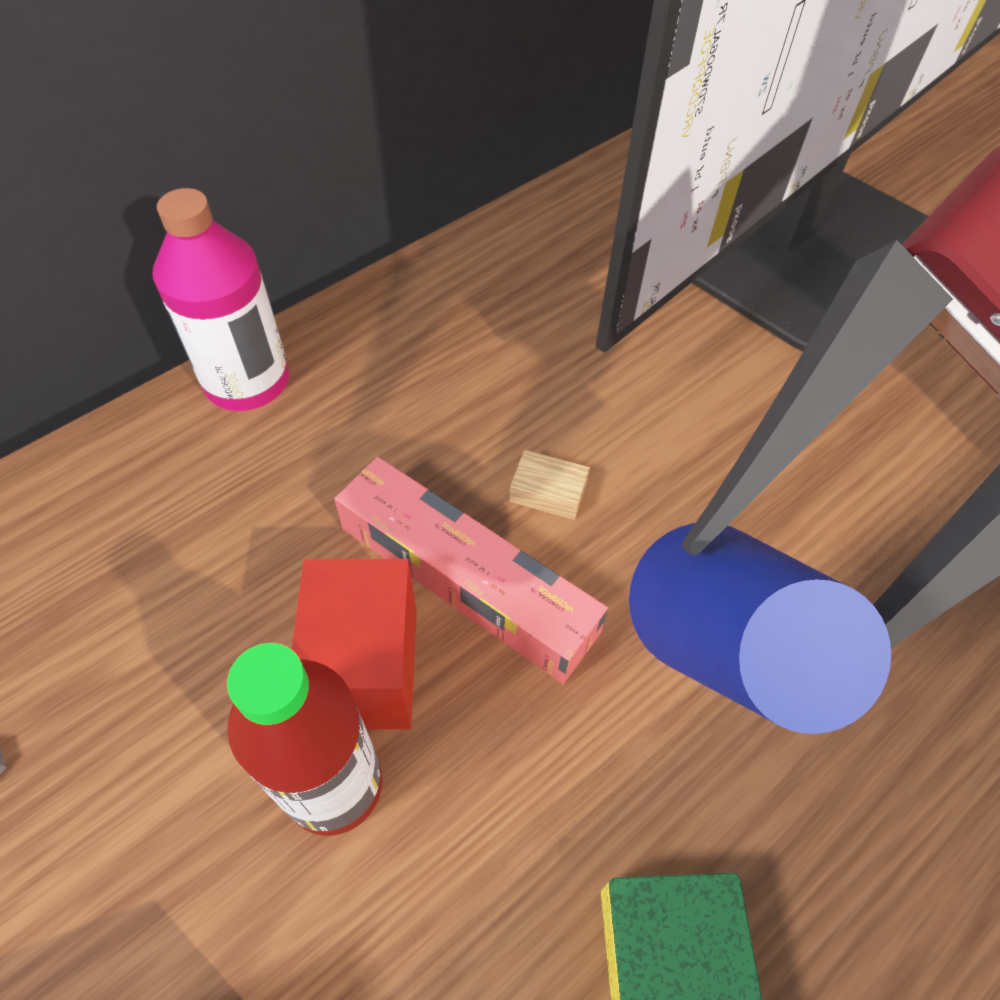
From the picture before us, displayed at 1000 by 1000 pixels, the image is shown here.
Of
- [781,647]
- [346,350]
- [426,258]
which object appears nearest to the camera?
[781,647]

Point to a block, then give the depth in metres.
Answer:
(549, 484), 0.569 metres

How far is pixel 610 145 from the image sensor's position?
81.1 cm

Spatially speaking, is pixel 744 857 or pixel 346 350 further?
pixel 346 350

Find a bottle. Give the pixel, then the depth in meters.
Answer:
(218,305), 0.535 meters

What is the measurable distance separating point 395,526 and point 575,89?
0.549 meters

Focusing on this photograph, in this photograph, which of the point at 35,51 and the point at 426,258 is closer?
the point at 35,51

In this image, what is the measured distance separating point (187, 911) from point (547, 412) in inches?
15.83

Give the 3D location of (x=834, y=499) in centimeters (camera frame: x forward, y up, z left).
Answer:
(59.1, 0.0, -24.2)

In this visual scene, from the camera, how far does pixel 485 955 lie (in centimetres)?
43.3

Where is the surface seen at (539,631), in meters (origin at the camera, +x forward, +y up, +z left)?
(0.487, -0.079, -0.024)

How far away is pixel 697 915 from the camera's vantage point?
410mm

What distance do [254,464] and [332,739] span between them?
0.292 meters

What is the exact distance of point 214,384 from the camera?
60.0 centimetres

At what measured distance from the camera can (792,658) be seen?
0.789ft

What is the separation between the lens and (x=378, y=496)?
53.6 centimetres

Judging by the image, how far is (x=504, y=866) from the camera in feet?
1.496

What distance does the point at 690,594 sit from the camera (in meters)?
0.285

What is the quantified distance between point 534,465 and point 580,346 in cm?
14.1
